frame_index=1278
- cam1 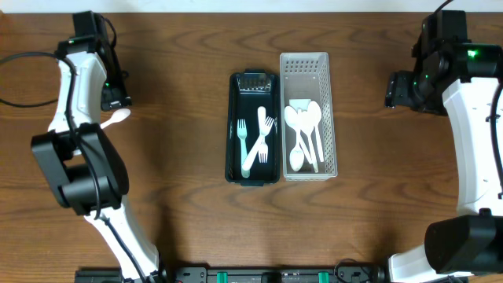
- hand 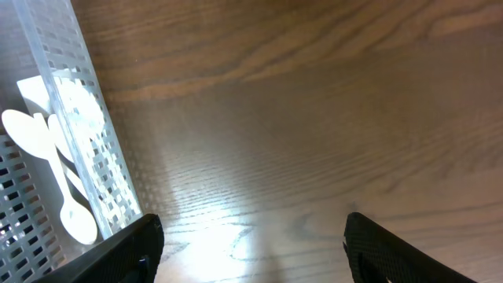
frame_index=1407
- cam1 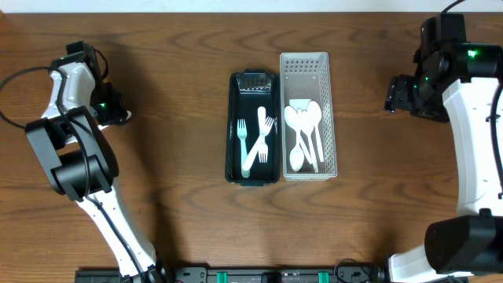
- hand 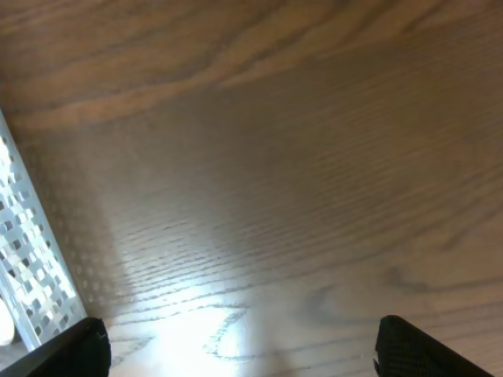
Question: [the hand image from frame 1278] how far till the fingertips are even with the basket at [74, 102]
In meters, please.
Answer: Around 0.150 m to go.

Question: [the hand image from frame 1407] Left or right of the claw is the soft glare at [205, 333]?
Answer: It's left for the soft glare at [205, 333].

